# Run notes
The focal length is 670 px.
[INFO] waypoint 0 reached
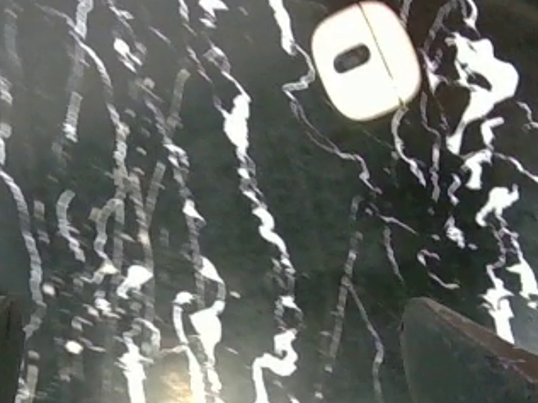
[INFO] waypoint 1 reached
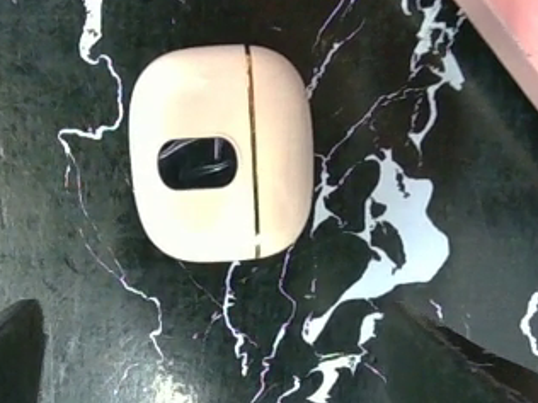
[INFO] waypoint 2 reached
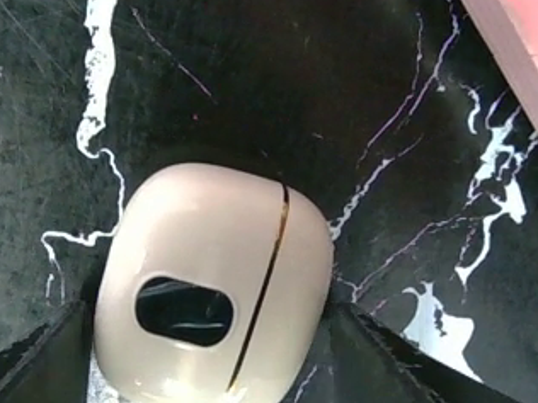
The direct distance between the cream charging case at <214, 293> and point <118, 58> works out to 5 centimetres.
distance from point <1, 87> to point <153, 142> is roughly 3 centimetres
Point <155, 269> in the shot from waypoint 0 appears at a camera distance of 36 centimetres.
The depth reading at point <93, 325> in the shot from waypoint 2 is 14 centimetres.
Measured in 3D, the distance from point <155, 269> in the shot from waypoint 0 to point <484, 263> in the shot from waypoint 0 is 17 centimetres.
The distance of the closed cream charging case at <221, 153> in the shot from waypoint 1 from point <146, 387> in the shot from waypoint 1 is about 8 centimetres.
